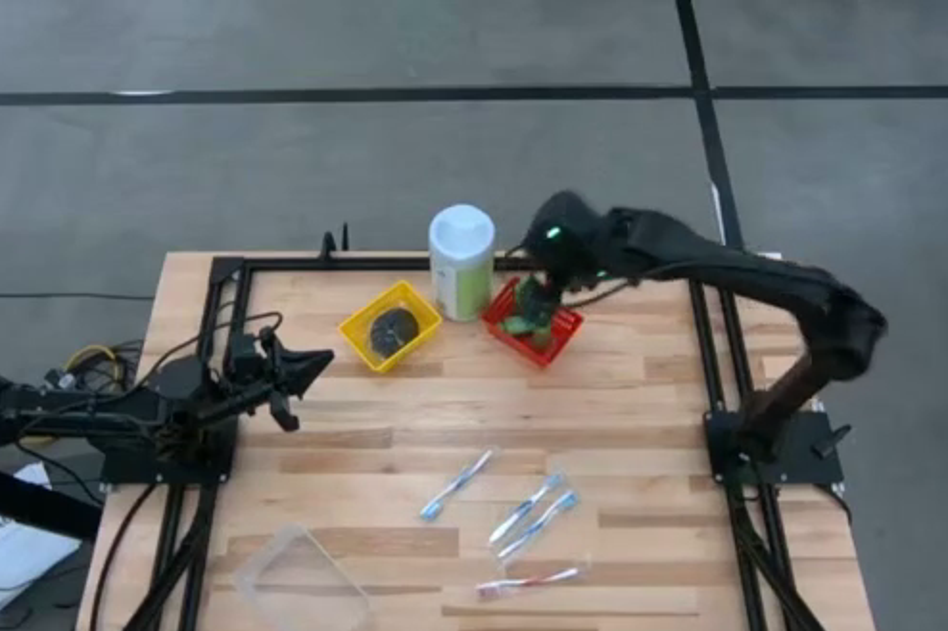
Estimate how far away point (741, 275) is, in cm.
67.6
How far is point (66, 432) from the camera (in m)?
0.86
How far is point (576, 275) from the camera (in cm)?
81.8
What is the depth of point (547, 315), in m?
0.85
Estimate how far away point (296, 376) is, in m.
0.87
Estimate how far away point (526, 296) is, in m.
0.84
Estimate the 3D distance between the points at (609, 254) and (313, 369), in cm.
43.8
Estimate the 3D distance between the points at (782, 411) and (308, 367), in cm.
66.8
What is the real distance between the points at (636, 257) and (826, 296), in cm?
20.2
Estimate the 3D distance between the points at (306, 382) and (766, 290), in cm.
60.6
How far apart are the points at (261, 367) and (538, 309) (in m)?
0.40
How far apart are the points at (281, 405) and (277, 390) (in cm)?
2.9
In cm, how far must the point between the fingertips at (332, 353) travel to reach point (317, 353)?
2.2
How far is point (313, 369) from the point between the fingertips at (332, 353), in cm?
3.5
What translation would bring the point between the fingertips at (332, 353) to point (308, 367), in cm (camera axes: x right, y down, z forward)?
-3.1, 1.9, -2.1
